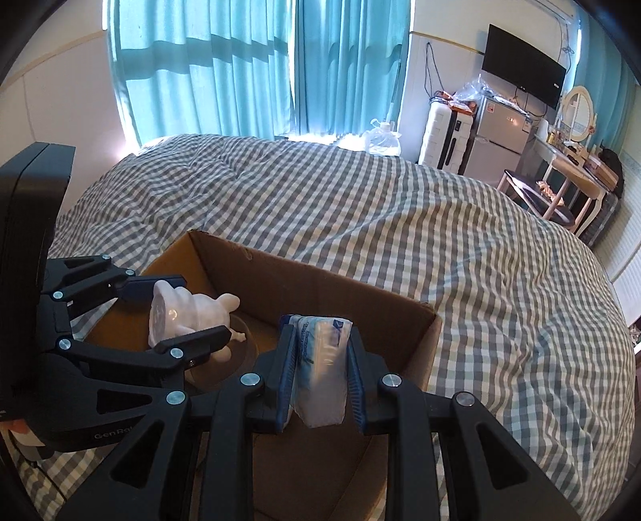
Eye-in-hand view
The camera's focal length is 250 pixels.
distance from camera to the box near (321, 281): 16 centimetres
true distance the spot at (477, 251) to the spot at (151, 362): 37 centimetres
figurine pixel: (188, 317)
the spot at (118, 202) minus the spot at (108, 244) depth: 6 centimetres
